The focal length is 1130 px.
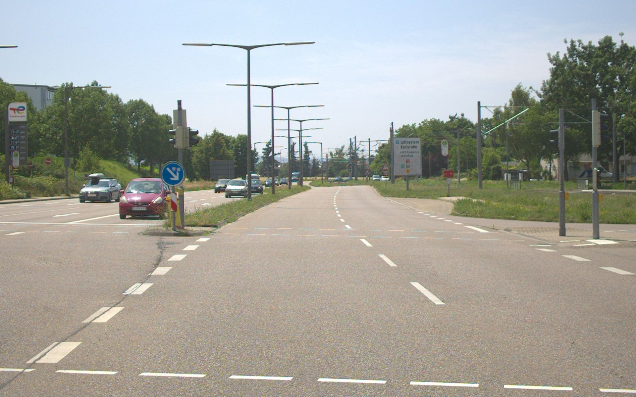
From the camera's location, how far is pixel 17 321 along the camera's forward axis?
473 inches

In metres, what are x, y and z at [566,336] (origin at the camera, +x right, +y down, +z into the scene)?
(2.48, 1.40, 11.23)

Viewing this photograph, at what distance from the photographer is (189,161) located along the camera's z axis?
3294cm

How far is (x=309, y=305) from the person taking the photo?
13587 millimetres

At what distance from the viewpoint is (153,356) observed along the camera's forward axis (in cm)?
975

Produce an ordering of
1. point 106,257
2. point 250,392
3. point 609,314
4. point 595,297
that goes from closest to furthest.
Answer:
point 250,392, point 609,314, point 595,297, point 106,257

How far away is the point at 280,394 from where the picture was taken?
7.99 metres

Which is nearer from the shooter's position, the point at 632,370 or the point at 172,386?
the point at 172,386

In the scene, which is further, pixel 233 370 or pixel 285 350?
pixel 285 350

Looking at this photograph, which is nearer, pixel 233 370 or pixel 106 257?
pixel 233 370

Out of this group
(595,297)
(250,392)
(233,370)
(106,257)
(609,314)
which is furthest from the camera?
(106,257)

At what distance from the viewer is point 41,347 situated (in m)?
10.1

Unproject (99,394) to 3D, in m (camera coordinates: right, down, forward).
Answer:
(-1.54, 1.41, 8.05)

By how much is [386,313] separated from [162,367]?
167 inches

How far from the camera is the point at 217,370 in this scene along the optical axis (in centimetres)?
902

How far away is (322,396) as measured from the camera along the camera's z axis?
800 centimetres

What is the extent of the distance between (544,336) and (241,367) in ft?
11.1

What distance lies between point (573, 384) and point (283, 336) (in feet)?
11.0

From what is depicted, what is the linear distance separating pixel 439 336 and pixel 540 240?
717 inches

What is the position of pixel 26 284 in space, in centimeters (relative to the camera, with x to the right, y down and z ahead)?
(-411, 127, 1611)

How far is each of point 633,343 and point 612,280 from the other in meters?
6.99

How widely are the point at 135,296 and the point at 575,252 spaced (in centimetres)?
1261

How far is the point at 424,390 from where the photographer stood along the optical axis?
322 inches
